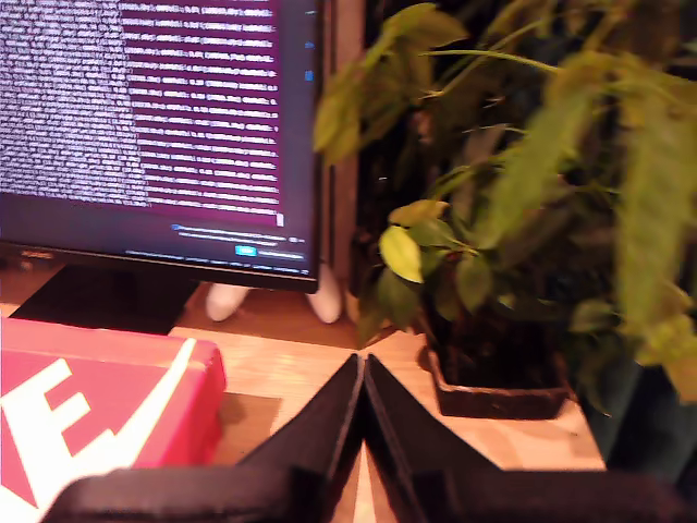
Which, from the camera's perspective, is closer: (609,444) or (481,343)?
(481,343)

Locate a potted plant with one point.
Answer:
(502, 271)

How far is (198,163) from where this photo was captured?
1.380 feet

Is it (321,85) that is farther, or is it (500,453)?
(500,453)

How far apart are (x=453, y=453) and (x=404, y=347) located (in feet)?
1.625

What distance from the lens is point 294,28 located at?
1.171 ft

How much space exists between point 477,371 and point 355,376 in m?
0.438

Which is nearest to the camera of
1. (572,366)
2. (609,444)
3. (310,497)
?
(310,497)

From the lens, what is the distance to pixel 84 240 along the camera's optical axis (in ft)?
1.568

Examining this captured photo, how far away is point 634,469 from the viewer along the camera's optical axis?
0.709 m

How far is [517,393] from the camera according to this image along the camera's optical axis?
0.464 m

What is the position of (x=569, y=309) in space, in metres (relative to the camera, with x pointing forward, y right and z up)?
(0.435, 0.187, -0.042)

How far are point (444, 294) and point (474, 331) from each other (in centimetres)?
10.1

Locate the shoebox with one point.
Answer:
(98, 410)

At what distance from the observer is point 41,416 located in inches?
13.35

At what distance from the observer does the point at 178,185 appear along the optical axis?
0.433m

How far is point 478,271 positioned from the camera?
0.390 metres

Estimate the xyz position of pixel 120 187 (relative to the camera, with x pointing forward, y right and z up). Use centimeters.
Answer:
(44.4, -20.9, 6.6)

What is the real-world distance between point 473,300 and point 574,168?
123 mm
